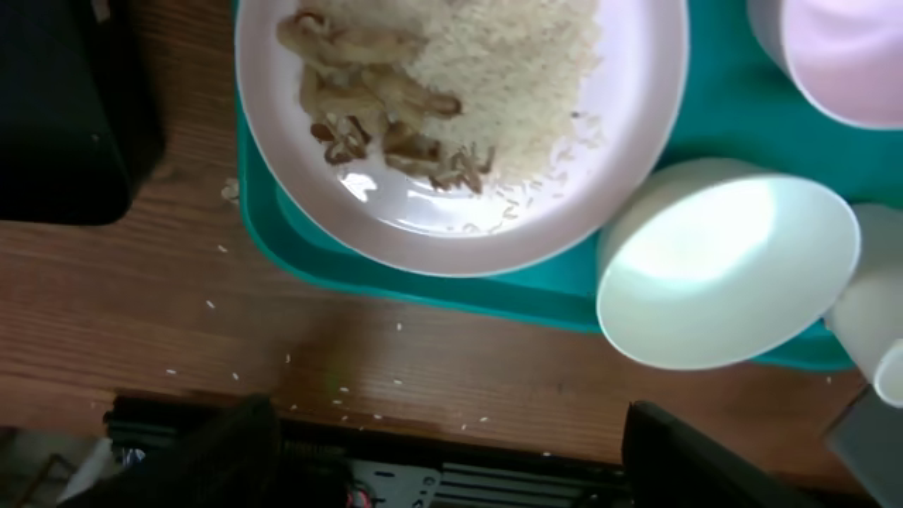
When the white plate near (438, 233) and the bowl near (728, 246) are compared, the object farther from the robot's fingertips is the bowl.
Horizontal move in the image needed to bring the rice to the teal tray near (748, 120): right.
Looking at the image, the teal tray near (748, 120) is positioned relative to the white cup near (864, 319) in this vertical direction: up.
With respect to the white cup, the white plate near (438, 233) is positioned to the left in the frame.
